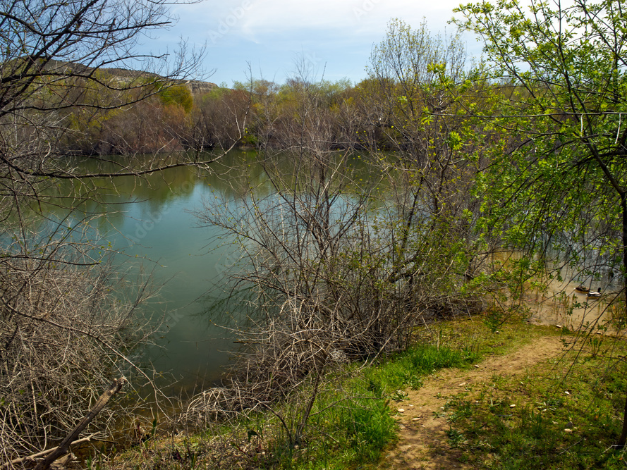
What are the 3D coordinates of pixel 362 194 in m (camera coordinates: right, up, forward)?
(0.90, 0.73, 7.77)

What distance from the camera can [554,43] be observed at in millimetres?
3692

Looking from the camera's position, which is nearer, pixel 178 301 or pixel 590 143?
pixel 590 143

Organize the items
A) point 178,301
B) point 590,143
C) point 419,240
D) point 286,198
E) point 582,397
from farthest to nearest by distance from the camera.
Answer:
1. point 178,301
2. point 286,198
3. point 419,240
4. point 582,397
5. point 590,143

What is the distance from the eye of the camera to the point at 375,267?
6.99m

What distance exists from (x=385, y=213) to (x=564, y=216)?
12.4 feet

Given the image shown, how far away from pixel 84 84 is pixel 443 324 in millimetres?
7207

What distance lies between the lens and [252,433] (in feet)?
15.0

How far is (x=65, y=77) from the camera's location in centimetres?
425

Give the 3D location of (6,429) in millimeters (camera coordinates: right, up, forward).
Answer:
(-3750, -2381, 5313)

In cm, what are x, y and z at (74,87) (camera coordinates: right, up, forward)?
(-247, 153, 447)

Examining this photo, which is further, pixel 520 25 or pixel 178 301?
pixel 178 301

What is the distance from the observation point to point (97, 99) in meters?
5.03

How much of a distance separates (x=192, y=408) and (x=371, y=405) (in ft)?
6.66

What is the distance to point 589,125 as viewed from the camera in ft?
10.5

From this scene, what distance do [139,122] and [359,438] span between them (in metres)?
4.81

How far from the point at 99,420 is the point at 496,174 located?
6397mm

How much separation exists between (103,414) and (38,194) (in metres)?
3.47

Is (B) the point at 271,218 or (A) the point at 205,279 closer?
(B) the point at 271,218

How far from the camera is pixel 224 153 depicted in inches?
187

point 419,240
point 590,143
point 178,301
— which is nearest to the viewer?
point 590,143

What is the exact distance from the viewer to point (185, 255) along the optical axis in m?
12.8

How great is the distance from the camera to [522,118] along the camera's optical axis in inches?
151
